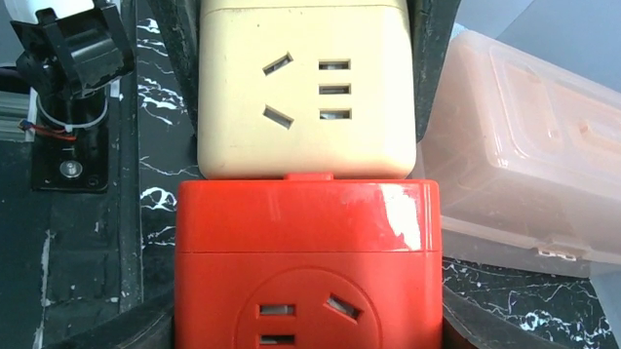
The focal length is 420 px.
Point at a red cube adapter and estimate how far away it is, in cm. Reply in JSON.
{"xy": [307, 312], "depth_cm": 9.0}
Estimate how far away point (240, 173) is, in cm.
10.4
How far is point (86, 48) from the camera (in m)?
0.352
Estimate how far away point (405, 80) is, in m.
0.106
